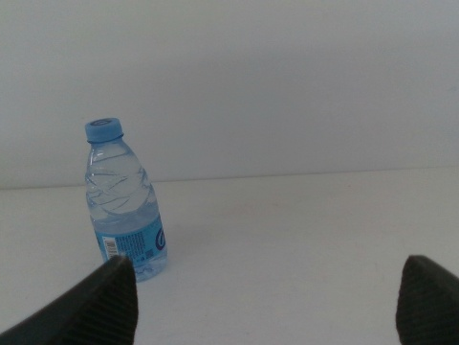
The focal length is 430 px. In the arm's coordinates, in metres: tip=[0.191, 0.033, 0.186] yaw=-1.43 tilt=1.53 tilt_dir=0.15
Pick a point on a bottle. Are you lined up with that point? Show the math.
Bottle: pixel (120, 195)
Where the gripper would land if it went straight down: below the picture
Offset right in the picture ≈ -0.131 m
Offset up in the picture ≈ 0.266 m
Picture right, in the arm's axes = (cos(yaw), sin(yaw)) = (cos(-1.43), sin(-1.43)) = (0.140, -0.990)
Picture up, in the arm's axes = (-sin(yaw), cos(yaw)) = (0.990, 0.140)
Move = offset right * picture right + offset up * picture up = -0.131 * (0.140, -0.990) + 0.266 * (0.990, 0.140) = (0.245, 0.167) m
Target = tip + move = (0.191, 0.033) + (0.245, 0.167) = (0.436, 0.200) m
Distance to move = sqrt(0.245^2 + 0.167^2) = 0.297 m
Lined up (within 0.02 m)? 0.297 >= 0.02, so no
